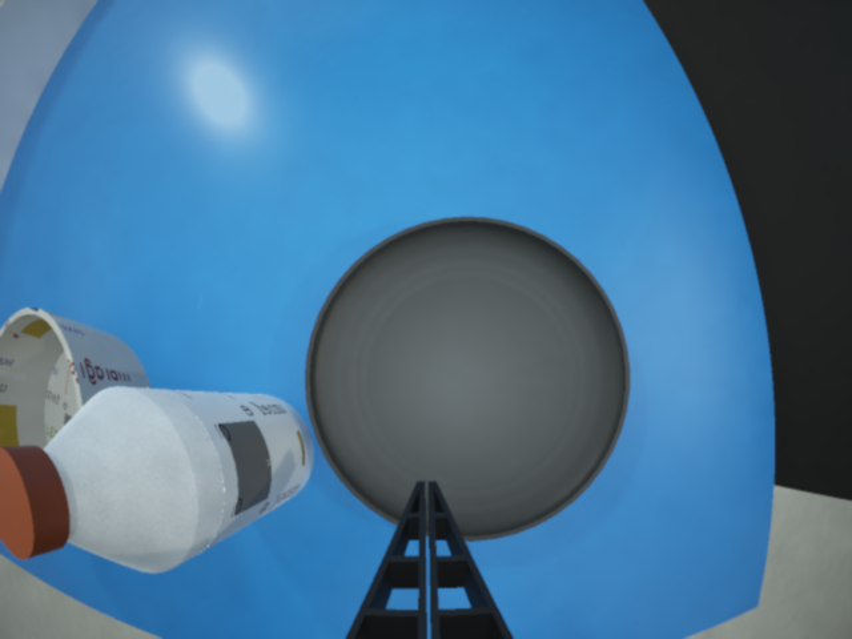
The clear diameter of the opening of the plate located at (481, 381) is 17.1 cm.
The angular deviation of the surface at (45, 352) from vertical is 4°.
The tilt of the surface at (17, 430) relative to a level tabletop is 86°.
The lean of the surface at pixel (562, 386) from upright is 89°.
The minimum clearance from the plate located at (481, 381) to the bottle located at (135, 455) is 0.9 cm.
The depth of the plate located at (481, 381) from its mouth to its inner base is 1.5 cm.
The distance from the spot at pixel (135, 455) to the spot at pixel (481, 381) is 17.0 cm.
